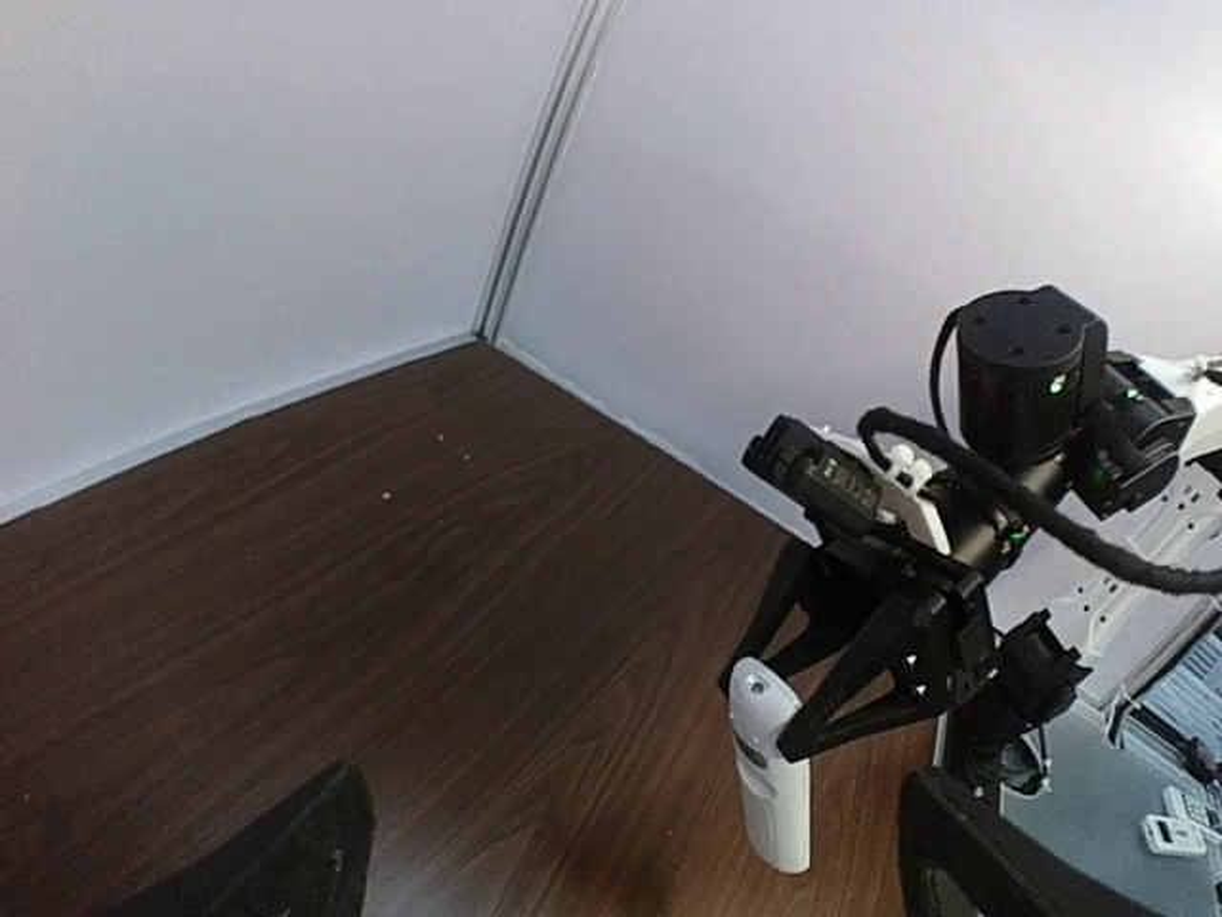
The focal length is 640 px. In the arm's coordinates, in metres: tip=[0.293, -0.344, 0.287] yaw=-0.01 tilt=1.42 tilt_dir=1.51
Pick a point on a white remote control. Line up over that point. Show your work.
White remote control: pixel (774, 784)
Where the gripper would land: below the image
Error right in the image ≈ 0.112 m
Error up in the image ≈ 0.093 m
Image right, in the arm's axes = (cos(yaw), sin(yaw)) = (cos(-0.01), sin(-0.01)) = (1.000, -0.010)
Image up, in the arm's axes = (-sin(yaw), cos(yaw)) = (0.010, 1.000)
Move = error right × image right + error up × image up = 0.112 × (1.000, -0.010) + 0.093 × (0.010, 1.000) = (0.113, 0.092) m
New position = tip + move = (0.293, -0.344) + (0.113, 0.092) = (0.406, -0.252) m
Distance to move = √(0.113² + 0.092²) = 0.146 m
Lined up before moving (within 0.02 m)? 0.146 ≥ 0.02, so no
